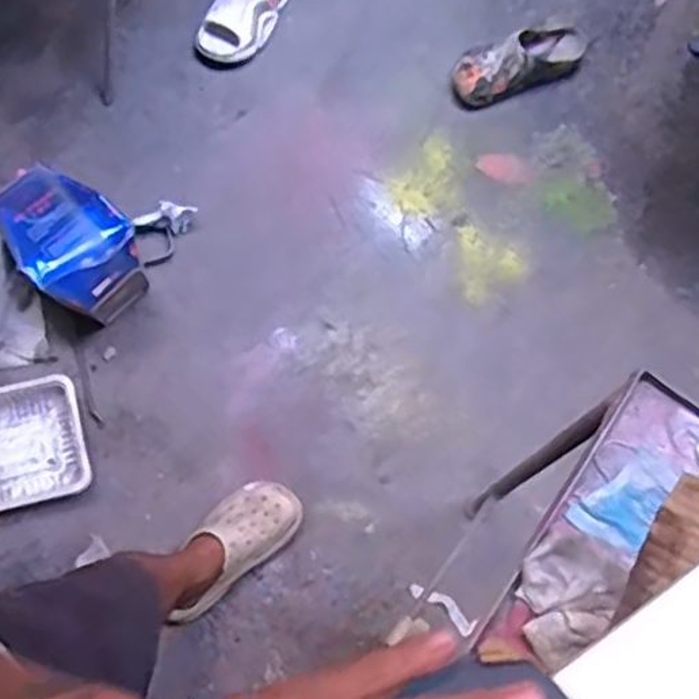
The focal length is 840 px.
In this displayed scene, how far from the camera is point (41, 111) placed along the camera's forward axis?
4.999 feet

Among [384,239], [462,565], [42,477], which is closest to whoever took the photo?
[462,565]

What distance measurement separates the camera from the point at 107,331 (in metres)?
1.39

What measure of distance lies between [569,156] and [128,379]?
2.900ft

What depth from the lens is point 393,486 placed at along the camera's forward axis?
4.378 feet

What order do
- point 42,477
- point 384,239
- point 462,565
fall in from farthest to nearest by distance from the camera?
1. point 384,239
2. point 42,477
3. point 462,565

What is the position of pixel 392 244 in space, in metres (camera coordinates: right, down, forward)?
(0.074, -0.184, 1.465)

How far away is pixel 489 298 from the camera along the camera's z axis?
1.44 m

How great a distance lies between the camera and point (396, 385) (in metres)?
1.38

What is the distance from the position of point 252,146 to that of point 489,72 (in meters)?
0.45

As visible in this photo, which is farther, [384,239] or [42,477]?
[384,239]

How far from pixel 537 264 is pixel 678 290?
0.25 m

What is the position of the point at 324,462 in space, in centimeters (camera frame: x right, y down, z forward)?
(-4.1, 18.2, 134.4)

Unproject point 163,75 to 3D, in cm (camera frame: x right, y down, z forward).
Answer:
(-34.4, -50.5, 152.9)

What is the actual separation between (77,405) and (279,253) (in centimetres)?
42.7

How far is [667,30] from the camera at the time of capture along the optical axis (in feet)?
5.39

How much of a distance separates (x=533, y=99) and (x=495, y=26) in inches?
7.50

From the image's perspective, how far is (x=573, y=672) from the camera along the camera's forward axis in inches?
14.23

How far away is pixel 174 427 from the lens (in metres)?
1.38

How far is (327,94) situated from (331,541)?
0.82 metres

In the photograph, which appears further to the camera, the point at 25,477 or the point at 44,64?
the point at 44,64

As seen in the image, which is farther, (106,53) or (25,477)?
(106,53)

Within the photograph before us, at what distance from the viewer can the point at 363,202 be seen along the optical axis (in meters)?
1.49
